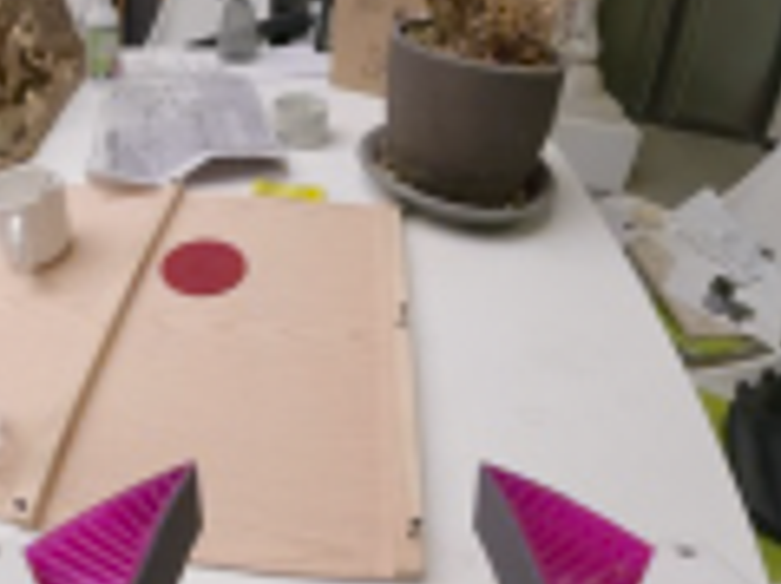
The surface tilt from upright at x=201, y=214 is 90 degrees.
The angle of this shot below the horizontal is 40 degrees.
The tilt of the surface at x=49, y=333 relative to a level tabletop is 0 degrees.
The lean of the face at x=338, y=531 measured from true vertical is 89 degrees.
